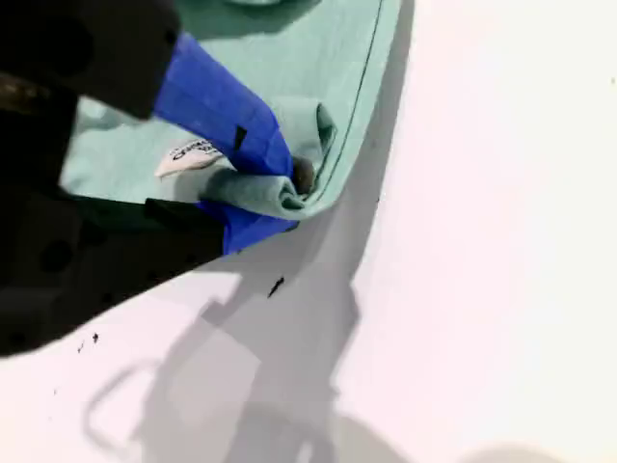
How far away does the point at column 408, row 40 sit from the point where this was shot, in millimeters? 133mm.
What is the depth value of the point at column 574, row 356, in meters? 0.09m.
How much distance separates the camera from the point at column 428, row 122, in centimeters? 12cm.
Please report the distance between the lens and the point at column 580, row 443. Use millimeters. 89mm.
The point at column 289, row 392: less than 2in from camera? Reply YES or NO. NO.
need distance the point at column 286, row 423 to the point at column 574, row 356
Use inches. 3in.
